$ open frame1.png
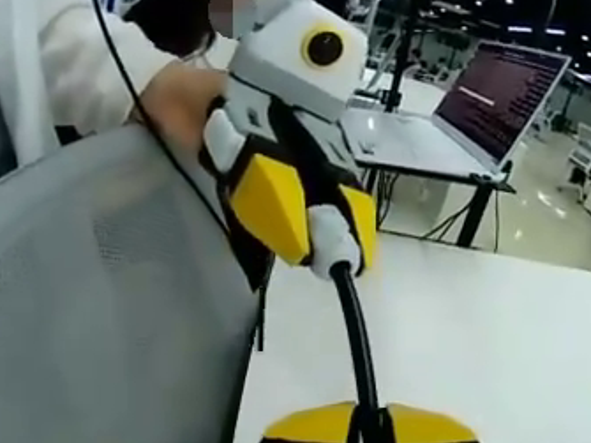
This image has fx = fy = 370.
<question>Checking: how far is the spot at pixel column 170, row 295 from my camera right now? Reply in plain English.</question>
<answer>The distance between the lens and the spot at pixel column 170, row 295 is 297mm.</answer>
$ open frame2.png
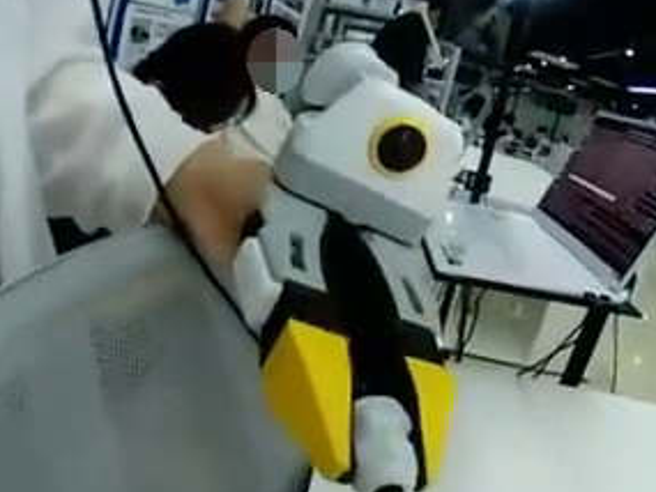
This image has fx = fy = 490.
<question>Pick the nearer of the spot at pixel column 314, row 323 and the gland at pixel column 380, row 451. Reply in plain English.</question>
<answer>In the depth comparison of the spot at pixel column 314, row 323 and the gland at pixel column 380, row 451, the closer one is the gland at pixel column 380, row 451.</answer>
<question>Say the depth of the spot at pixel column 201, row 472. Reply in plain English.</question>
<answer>The estimated depth of the spot at pixel column 201, row 472 from the camera is 279mm.</answer>
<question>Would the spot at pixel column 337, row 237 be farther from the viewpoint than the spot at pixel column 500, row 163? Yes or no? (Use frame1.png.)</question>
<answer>no</answer>
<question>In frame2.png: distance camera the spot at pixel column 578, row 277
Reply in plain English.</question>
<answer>The camera's distance to the spot at pixel column 578, row 277 comes out to 577mm.</answer>
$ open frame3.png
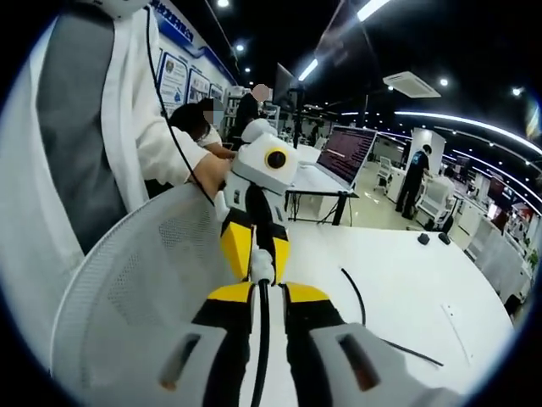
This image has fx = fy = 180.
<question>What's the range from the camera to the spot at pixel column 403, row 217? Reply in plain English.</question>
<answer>The spot at pixel column 403, row 217 lies at roughly 2685mm from the camera.</answer>
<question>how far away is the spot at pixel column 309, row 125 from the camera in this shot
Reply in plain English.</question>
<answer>The camera's distance to the spot at pixel column 309, row 125 comes out to 4502mm.</answer>
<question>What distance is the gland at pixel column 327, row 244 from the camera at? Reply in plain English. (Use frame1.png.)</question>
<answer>The estimated depth of the gland at pixel column 327, row 244 from the camera is 143mm.</answer>
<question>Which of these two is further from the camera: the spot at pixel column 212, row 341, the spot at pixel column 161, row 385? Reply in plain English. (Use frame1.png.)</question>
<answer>Comparing the spot at pixel column 212, row 341 with the spot at pixel column 161, row 385, the object at greater depth is the spot at pixel column 212, row 341.</answer>
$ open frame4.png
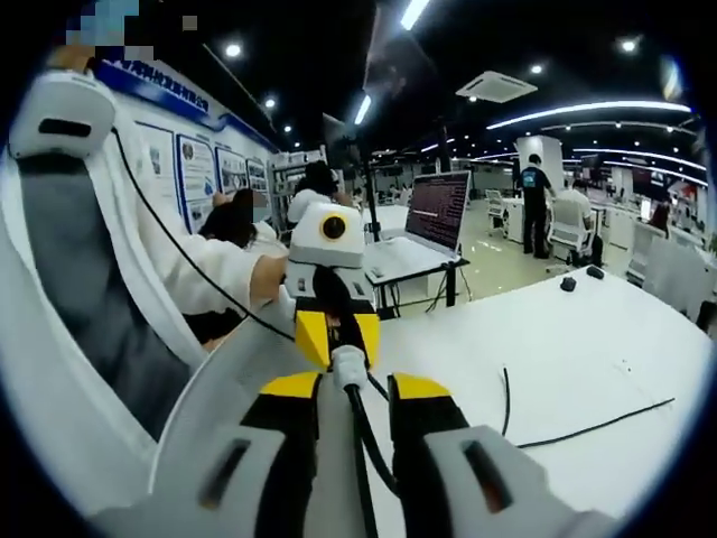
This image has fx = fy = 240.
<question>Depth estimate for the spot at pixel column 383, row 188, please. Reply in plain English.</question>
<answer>Along the camera's viewing axis, the spot at pixel column 383, row 188 is 4682mm out.</answer>
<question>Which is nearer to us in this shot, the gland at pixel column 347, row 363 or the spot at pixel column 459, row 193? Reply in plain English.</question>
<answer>Of the gland at pixel column 347, row 363 and the spot at pixel column 459, row 193, nearest the camera position is the gland at pixel column 347, row 363.</answer>
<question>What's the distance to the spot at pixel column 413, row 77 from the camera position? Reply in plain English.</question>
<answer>The depth of the spot at pixel column 413, row 77 is 432mm.</answer>
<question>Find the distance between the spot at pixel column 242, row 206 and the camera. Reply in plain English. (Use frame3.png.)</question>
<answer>Along the camera's viewing axis, the spot at pixel column 242, row 206 is 179mm out.</answer>
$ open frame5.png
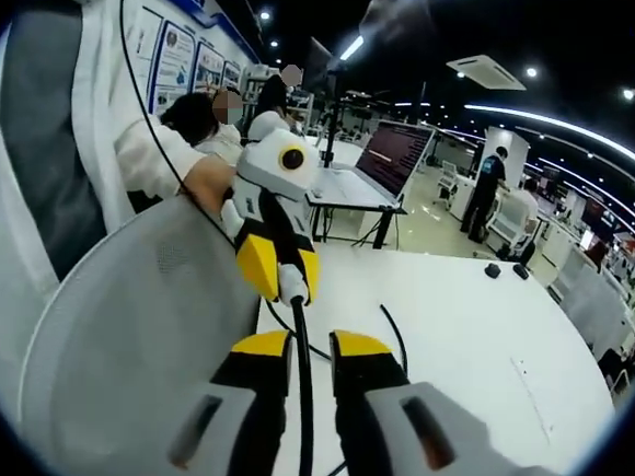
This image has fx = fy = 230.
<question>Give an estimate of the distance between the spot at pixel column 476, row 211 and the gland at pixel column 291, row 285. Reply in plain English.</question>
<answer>From the spot at pixel column 476, row 211 to the gland at pixel column 291, row 285 it is 3567mm.</answer>
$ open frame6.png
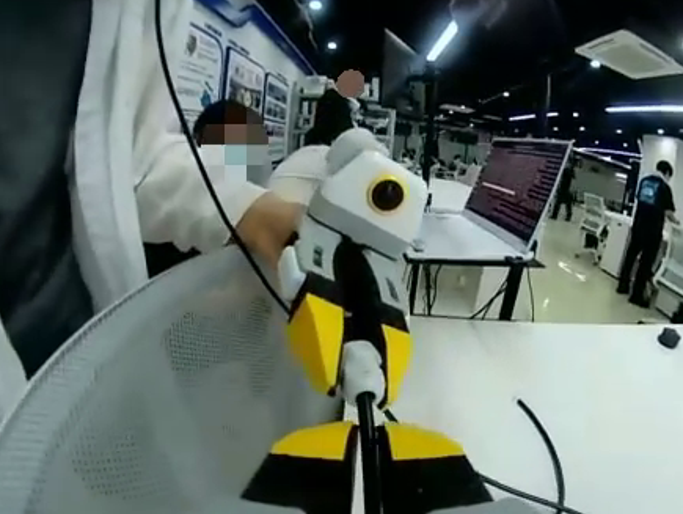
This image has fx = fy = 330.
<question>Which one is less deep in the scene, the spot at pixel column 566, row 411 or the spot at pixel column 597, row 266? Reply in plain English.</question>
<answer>Between the spot at pixel column 566, row 411 and the spot at pixel column 597, row 266, the one that comes first in depth is the spot at pixel column 566, row 411.</answer>
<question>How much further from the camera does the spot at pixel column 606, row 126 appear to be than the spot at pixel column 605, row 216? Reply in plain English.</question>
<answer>The camera's distance to the spot at pixel column 606, row 126 is greater than its distance to the spot at pixel column 605, row 216 by 844mm.</answer>
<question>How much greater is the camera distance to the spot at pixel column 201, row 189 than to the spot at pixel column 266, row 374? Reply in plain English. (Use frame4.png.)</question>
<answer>The distance from the camera to the spot at pixel column 201, row 189 exceeds that to the spot at pixel column 266, row 374 by 1506mm.</answer>
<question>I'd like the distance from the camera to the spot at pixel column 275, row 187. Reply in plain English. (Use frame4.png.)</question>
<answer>The estimated depth of the spot at pixel column 275, row 187 from the camera is 3980mm.</answer>
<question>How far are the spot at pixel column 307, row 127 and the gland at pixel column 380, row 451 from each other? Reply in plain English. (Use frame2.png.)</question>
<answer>Between the spot at pixel column 307, row 127 and the gland at pixel column 380, row 451, the distance is 138mm.</answer>
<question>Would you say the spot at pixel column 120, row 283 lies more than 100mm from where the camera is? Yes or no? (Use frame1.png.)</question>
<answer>yes</answer>
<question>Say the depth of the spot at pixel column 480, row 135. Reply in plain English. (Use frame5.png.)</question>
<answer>The spot at pixel column 480, row 135 appears at a camera distance of 4361mm.</answer>
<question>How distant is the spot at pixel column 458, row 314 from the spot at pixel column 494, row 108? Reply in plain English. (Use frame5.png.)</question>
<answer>The real-world distance between the spot at pixel column 494, row 108 and the spot at pixel column 458, row 314 is approximately 5110mm.</answer>
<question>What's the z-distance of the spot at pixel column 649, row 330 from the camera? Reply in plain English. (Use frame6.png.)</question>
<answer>The range from the camera to the spot at pixel column 649, row 330 is 562mm.</answer>
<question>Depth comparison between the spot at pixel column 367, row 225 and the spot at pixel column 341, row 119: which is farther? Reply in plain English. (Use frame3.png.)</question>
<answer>Out of the spot at pixel column 367, row 225 and the spot at pixel column 341, row 119, the one further from the camera is the spot at pixel column 341, row 119.</answer>
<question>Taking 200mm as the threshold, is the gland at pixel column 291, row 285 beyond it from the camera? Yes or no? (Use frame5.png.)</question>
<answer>no</answer>
